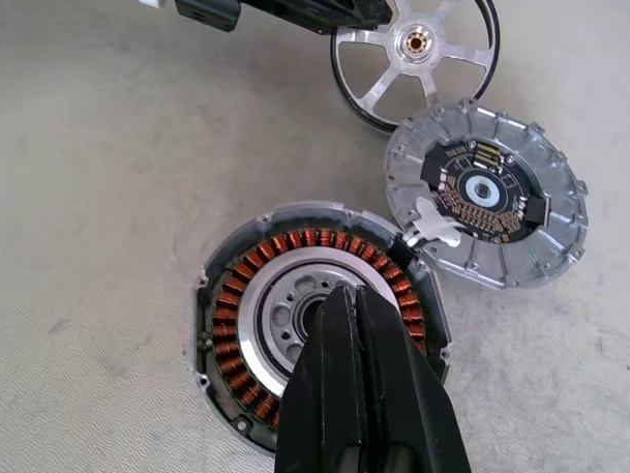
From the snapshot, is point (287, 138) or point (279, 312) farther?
point (287, 138)

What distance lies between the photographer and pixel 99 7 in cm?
24.7

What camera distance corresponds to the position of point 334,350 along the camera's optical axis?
0.07 metres

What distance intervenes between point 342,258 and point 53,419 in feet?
0.40

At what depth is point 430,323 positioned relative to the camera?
15.0cm

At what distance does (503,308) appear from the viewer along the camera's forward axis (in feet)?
0.60

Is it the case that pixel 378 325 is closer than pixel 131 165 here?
Yes

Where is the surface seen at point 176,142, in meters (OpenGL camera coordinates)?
(-0.070, 0.048, -0.204)

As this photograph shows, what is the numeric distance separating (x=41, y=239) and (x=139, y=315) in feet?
0.19

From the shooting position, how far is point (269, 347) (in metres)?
0.14

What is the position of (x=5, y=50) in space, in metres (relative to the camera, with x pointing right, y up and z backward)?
(-0.172, 0.104, -0.222)

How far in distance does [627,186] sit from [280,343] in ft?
0.73

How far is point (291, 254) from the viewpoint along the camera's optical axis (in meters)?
0.15

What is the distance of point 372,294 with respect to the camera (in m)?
0.09

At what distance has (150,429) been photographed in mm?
147

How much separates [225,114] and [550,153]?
0.16 m

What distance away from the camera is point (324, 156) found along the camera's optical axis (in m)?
0.21

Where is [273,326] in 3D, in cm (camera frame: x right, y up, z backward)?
(-1.4, -3.1, -13.8)

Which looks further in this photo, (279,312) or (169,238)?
(169,238)

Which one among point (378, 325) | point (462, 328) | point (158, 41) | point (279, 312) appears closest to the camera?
point (378, 325)

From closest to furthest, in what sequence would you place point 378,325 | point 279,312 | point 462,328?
point 378,325 → point 279,312 → point 462,328

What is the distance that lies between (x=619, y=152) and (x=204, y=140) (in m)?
0.24

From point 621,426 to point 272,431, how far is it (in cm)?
14.5
